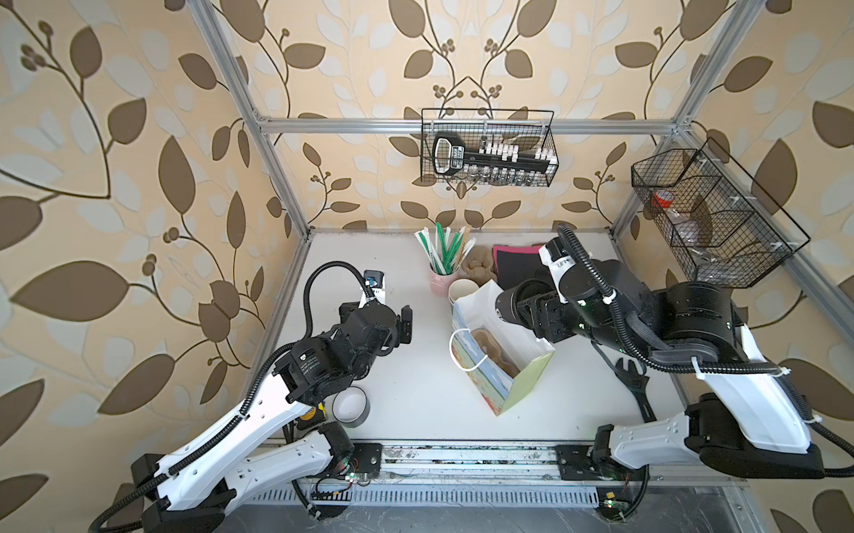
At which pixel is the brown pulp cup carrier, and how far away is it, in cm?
(490, 345), 90.6 cm
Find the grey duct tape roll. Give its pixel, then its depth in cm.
(351, 406), 84.1 cm
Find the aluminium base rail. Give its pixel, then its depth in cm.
(371, 462), 75.2 cm
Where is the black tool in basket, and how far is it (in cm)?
(449, 155), 85.7 cm
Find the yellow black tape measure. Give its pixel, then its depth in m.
(311, 417), 0.795 m
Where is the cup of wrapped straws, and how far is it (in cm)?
(444, 250), 99.1 cm
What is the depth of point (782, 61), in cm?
66.9
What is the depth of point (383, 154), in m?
1.023
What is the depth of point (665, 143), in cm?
95.7
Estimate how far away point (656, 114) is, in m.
0.919
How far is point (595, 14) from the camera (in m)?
0.745
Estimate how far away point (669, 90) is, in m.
0.873
